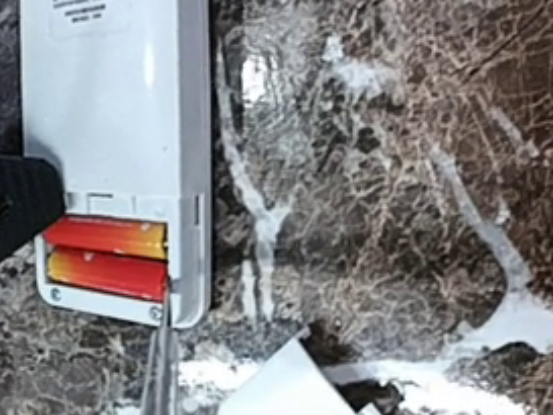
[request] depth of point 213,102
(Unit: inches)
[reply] About 7.0 inches from the camera.
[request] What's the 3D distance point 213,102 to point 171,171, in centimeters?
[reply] Roughly 2.3 centimeters in a straight line.
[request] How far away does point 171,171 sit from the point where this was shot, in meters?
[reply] Close to 0.166 meters.
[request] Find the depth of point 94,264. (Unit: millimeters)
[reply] It's about 181 millimeters away.
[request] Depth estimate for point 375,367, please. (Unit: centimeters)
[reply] Maybe 16.5 centimeters.
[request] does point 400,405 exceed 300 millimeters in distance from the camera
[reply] No.
